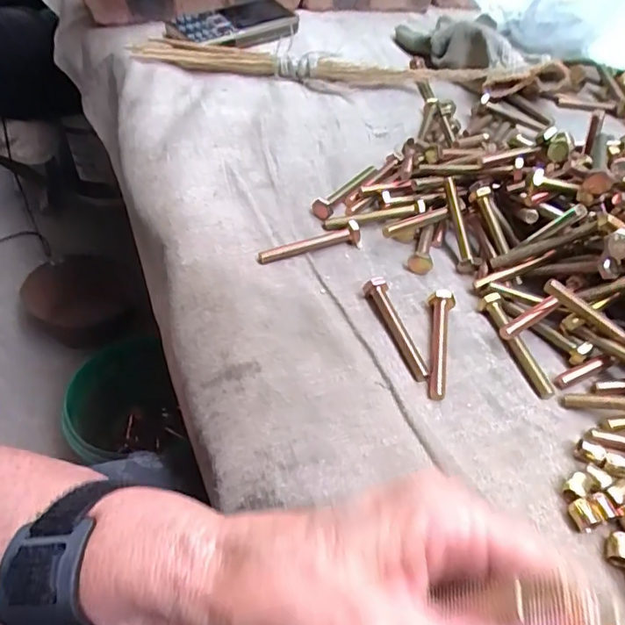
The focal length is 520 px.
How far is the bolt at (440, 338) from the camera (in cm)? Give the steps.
Endpoints: (441, 289), (441, 399)
Physical size ~ 5.9 cm
Apparent size = 399 - 289 = 110 px
Depth = focal length * physical size / apparent size = 520 * 5.9 / 110 = 27.9 cm
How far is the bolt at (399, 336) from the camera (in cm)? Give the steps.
Endpoints: (370, 279), (419, 382)
Physical size ~ 6.2 cm
Apparent size = sqrt((419 - 370)**2 + (382 - 279)**2) = 114 px
Depth = focal length * physical size / apparent size = 520 * 6.2 / 114 = 28.3 cm
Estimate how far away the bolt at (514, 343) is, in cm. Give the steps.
Endpoints: (485, 295), (551, 397)
Physical size ~ 6.5 cm
Apparent size = sqrt((551 - 485)**2 + (397 - 295)**2) = 121 px
Depth = focal length * physical size / apparent size = 520 * 6.5 / 121 = 27.9 cm
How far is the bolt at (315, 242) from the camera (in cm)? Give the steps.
Endpoints: (260, 264), (360, 229)
Physical size ~ 6.5 cm
Apparent size = sqrt((360 - 260)**2 + (264 - 229)**2) = 106 px
Depth = focal length * physical size / apparent size = 520 * 6.5 / 106 = 31.9 cm
